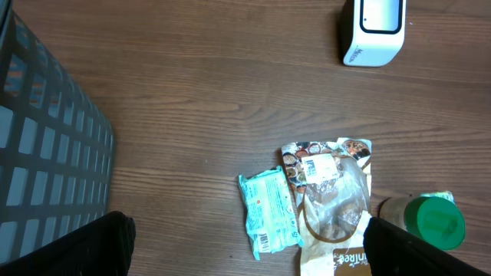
Before grasping the jar at (428, 217), does the gripper need to go left? Write 1 for yes and 0 for no.
0
5 inches forward along the gripper axis — would that still leave it short of the jar at (428, 217)? Write 1 for yes and 0 for no.
1
